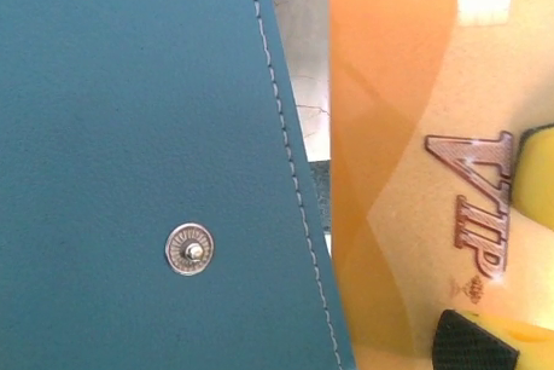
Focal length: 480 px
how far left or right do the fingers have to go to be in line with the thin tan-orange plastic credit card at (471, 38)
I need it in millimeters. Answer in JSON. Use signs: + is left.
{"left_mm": -43}
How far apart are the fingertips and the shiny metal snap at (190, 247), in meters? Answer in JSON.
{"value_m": 0.029}
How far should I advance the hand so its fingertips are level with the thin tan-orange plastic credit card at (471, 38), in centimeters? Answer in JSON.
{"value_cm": 1.4}
